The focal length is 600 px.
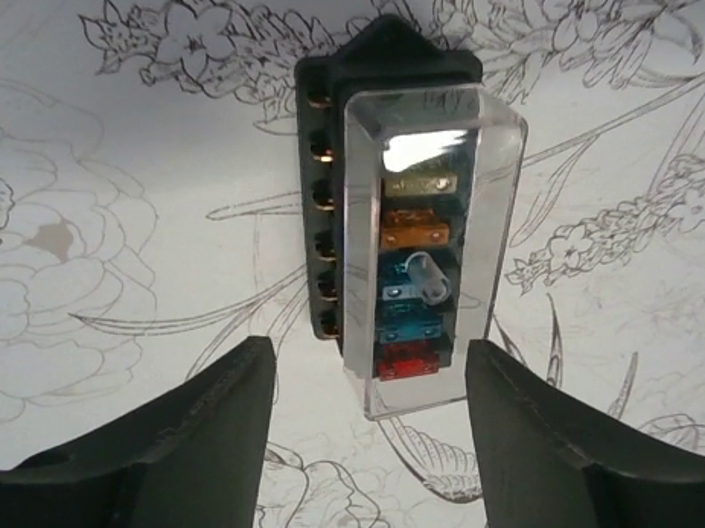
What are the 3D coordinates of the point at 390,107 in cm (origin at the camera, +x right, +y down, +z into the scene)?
(0.9, -3.8, 14.5)

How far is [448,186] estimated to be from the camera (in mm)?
153

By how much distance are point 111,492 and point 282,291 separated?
0.14 metres

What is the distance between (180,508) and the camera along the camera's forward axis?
0.08 m

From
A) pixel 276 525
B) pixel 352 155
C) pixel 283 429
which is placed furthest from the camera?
pixel 276 525

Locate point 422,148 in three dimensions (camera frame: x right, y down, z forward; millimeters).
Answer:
(17, -28, 144)

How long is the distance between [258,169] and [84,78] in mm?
51

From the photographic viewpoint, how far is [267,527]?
270 mm

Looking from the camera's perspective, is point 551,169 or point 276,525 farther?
point 276,525

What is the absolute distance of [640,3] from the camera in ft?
0.57

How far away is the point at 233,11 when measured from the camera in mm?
156

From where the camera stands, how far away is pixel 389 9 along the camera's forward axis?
0.16m

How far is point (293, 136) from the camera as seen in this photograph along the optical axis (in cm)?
17.7

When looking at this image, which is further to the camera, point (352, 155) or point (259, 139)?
point (259, 139)

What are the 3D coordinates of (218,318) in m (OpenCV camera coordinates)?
(-0.046, 0.019, 0.206)

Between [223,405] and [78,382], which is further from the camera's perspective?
[78,382]

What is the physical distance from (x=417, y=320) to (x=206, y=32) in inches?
3.85

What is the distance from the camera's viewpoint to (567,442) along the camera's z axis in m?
0.08

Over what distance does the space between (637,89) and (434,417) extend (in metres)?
0.15

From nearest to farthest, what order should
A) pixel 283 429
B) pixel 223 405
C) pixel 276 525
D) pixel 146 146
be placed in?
1. pixel 223 405
2. pixel 146 146
3. pixel 283 429
4. pixel 276 525

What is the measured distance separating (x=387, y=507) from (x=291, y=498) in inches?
1.90

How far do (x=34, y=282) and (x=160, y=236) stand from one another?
0.04 meters

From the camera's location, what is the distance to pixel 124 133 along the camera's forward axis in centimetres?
16.7
